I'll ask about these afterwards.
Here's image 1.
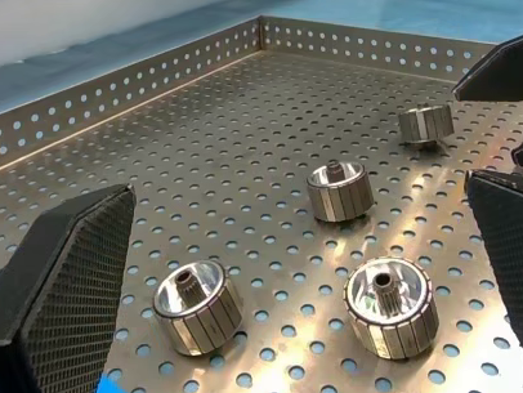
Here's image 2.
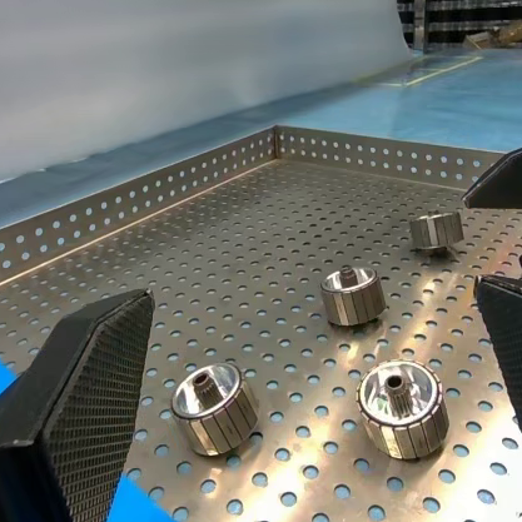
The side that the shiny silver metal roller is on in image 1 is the right.
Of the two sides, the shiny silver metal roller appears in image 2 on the right.
